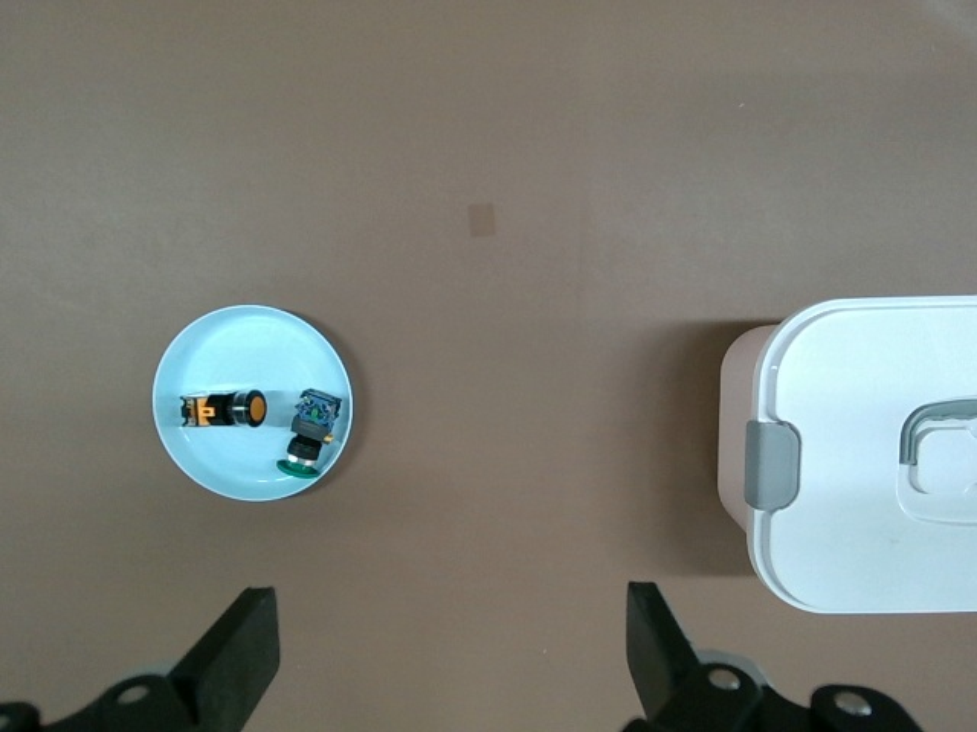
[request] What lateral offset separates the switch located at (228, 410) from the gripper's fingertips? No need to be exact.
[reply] Left 23 cm.
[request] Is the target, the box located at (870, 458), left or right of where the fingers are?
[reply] Right.
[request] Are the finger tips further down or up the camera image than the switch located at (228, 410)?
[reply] Down.
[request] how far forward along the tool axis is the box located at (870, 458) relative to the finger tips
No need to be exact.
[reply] 26 cm.
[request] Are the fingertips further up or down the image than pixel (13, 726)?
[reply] Up.
